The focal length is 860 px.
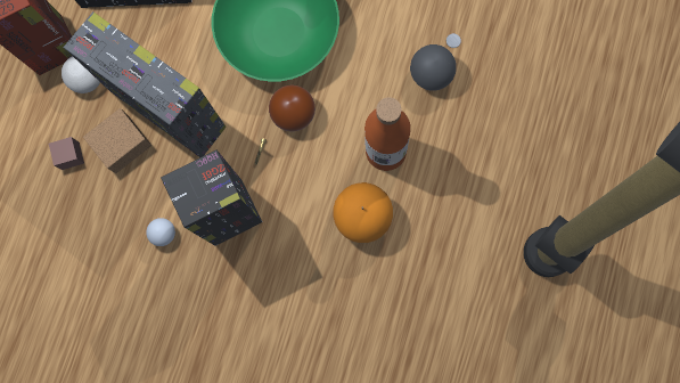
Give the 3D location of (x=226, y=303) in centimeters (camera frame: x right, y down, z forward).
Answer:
(-16.0, 15.8, 122.9)

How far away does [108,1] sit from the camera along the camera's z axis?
1.291 m

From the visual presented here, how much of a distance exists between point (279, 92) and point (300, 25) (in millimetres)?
134

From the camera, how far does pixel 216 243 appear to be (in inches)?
48.35

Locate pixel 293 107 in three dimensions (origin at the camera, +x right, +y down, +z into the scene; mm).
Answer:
(-65, -117, 1205)

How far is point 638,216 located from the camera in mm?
849

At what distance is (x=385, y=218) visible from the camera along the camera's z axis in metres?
1.176

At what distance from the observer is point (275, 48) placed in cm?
128.6

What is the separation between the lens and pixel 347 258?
1233 millimetres

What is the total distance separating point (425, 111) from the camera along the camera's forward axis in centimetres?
126.5

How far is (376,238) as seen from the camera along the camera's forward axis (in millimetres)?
1191

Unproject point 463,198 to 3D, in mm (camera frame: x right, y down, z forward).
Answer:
(177, 11, 1241)

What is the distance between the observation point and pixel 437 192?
1244 mm
